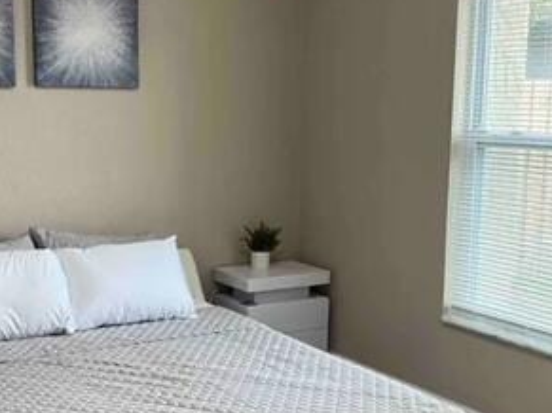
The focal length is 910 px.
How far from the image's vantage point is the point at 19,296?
3.45 metres

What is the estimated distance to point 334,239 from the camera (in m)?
4.59

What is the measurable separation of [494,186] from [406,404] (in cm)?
122

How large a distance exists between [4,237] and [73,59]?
0.86m

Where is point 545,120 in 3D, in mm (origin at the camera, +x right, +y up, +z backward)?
(1013, 323, -3532)

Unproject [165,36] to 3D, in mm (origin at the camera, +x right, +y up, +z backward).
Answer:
(-528, 808, -4335)

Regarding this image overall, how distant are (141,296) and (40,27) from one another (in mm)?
1288

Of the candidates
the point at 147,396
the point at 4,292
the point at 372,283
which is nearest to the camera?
the point at 147,396

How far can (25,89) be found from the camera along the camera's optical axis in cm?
400

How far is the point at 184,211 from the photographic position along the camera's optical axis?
14.7 feet

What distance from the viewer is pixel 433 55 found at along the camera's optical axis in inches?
154

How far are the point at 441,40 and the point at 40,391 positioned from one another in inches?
85.7

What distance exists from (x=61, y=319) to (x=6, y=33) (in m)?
1.29

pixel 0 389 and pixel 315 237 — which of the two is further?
pixel 315 237

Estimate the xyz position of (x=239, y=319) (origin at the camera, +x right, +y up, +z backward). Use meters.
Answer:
(-0.16, -0.48, -3.85)

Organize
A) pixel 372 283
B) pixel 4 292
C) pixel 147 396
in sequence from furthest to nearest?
pixel 372 283 → pixel 4 292 → pixel 147 396

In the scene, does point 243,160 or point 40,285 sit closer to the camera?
point 40,285

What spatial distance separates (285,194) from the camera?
15.7 ft

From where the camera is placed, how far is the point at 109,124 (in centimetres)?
422

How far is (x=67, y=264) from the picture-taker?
369cm

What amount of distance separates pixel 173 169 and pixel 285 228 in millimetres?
732

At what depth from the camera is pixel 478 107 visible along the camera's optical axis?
3.81 meters

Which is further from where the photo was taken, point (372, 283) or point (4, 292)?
point (372, 283)
